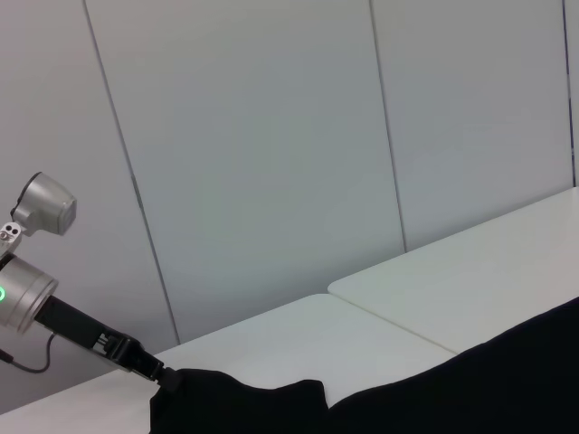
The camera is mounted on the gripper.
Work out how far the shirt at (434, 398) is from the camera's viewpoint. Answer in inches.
Approximately 19.6 in
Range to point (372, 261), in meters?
Approximately 0.902 m
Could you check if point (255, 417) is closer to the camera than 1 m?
Yes
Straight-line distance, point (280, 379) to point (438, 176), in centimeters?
Approximately 48.7 cm
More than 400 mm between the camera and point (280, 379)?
Yes
